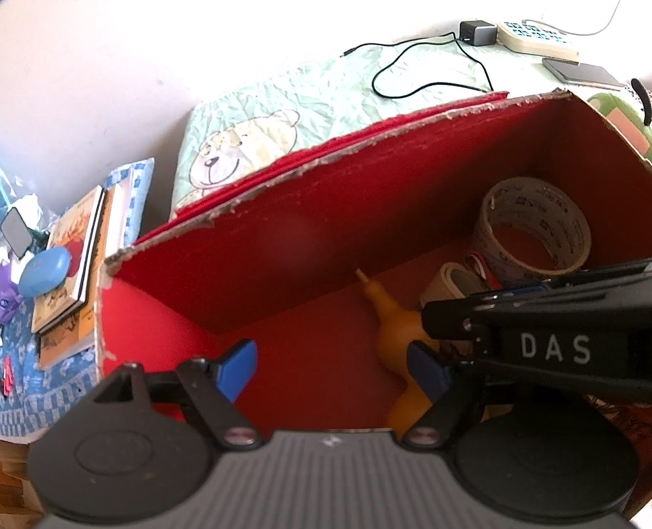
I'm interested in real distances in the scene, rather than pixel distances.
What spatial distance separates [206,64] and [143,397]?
522 mm

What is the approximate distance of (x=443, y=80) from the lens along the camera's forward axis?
0.361 m

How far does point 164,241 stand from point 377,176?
11.0 cm

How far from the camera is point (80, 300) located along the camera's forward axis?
0.955 feet

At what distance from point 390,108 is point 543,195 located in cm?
22.6

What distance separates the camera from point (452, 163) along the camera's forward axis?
16.2cm

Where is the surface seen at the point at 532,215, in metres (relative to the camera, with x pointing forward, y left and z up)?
(0.211, -0.167, 0.040)

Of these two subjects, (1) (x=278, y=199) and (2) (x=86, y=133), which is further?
(2) (x=86, y=133)

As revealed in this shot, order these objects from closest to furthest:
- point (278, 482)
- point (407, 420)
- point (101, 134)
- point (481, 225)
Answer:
point (278, 482)
point (407, 420)
point (481, 225)
point (101, 134)

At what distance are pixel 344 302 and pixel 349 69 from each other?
376mm

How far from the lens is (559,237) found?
194mm

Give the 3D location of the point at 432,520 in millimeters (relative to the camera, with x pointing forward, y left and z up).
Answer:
(35, -17, -41)

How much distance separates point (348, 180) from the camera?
14.9 centimetres

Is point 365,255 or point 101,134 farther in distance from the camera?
point 101,134

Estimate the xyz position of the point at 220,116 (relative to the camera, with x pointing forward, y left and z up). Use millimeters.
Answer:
(424, 163, 228)

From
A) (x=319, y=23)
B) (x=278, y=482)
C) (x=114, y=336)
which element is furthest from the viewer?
(x=319, y=23)

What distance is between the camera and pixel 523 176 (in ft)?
0.632

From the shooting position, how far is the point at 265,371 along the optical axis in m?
0.223

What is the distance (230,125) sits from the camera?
0.402m

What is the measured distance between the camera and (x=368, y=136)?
5.28 inches

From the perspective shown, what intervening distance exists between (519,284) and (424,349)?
3.71 inches

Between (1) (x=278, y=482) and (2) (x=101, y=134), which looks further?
(2) (x=101, y=134)

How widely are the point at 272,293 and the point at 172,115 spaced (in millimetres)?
455
